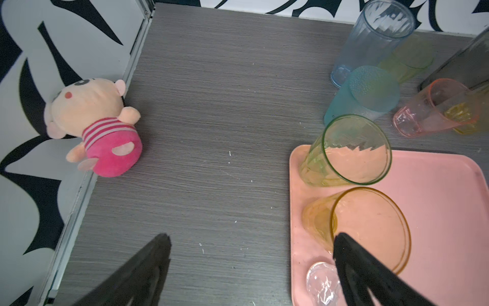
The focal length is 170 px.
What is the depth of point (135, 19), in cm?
48.2
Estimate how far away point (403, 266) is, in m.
0.171
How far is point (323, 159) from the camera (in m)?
0.205
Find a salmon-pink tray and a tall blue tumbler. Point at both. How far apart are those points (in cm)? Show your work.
Salmon-pink tray: at (435, 185), depth ≈ 33.4 cm
Tall blue tumbler: at (384, 24), depth ≈ 30.3 cm
Offset across the image ≈ 30.1 cm
Depth offset = 33.4 − 30.3 = 3.1 cm
Straight-line distance = √(offset across the image² + depth offset²) = √(30.1² + 3.1²) = 30.3 cm
